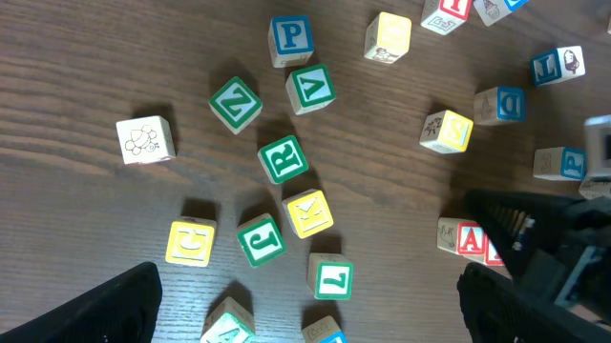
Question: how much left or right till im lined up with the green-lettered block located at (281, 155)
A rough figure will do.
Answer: 0.02m left

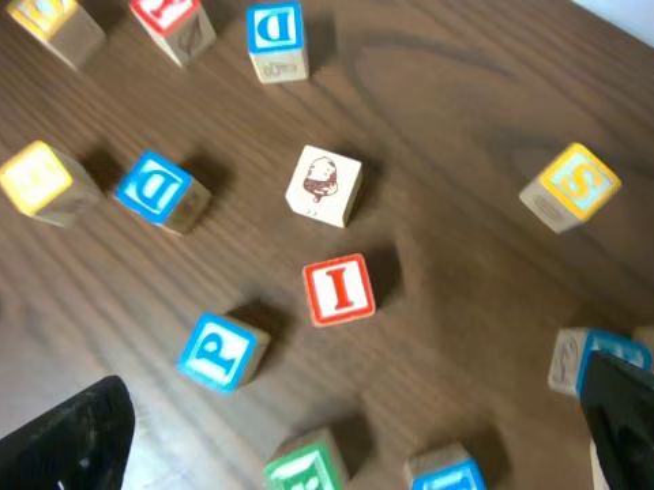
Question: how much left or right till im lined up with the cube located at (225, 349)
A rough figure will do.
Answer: 0.06m left

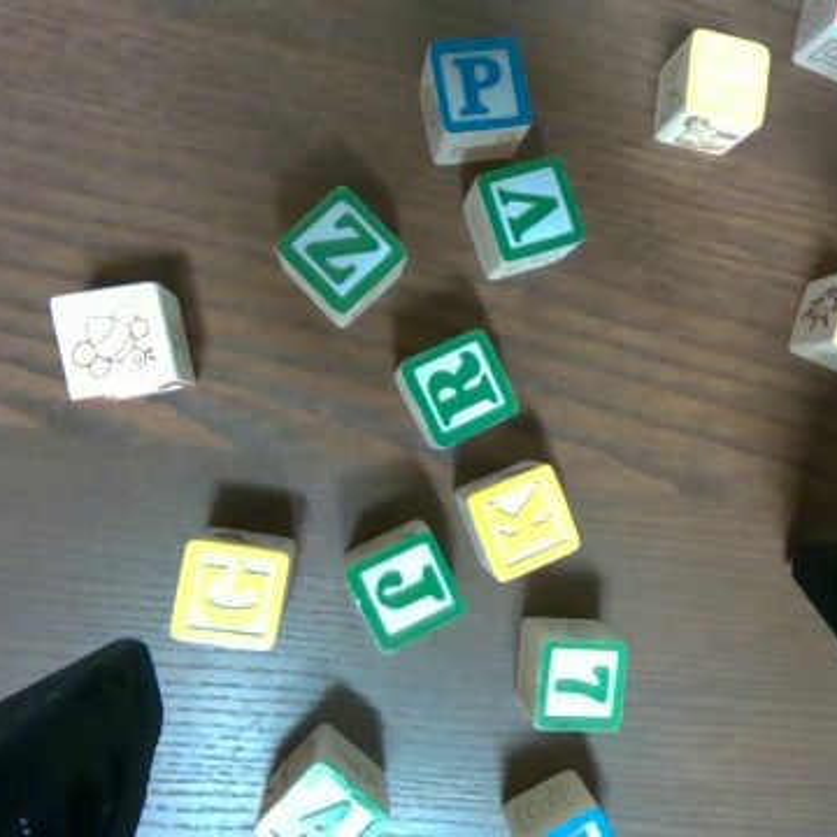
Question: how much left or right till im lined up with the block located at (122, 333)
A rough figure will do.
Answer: 0.11m left

